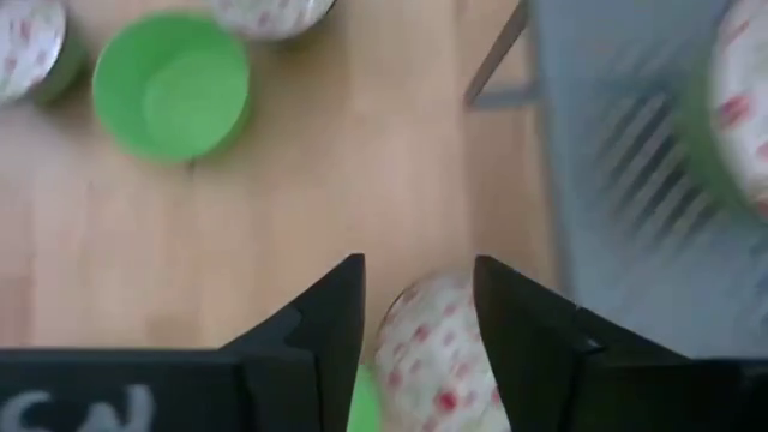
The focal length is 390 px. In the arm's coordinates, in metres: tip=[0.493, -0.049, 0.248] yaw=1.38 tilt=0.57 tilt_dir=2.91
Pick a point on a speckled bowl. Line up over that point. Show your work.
Speckled bowl: pixel (433, 348)
Spot straight below the gripper: (389, 293)
Gap right in the image: about 0.037 m
Gap up in the image: about -0.045 m
Image right, in the arm's axes = (cos(yaw), sin(yaw)) = (cos(1.38), sin(1.38)) = (0.190, 0.982)
Image up, in the arm's axes = (-sin(yaw), cos(yaw)) = (-0.982, 0.190)
Move = gap right * image right + gap up * image up = 0.037 * (0.190, 0.982) + (-0.045) * (-0.982, 0.190) = (0.051, 0.028) m
New position = tip + move = (0.493, -0.049) + (0.051, 0.028) = (0.544, -0.021) m
Length of the move = sqrt(0.051^2 + 0.028^2) = 0.058 m
Lined up before moving (within 0.02 m)? 0.058 >= 0.02, so no
